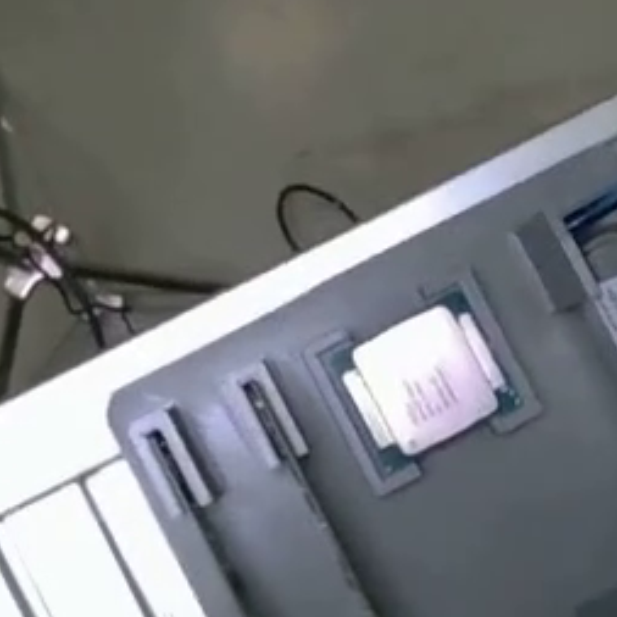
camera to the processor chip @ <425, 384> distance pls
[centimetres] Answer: About 32.9 centimetres.
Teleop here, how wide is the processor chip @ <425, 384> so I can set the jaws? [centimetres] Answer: About 4.8 centimetres.
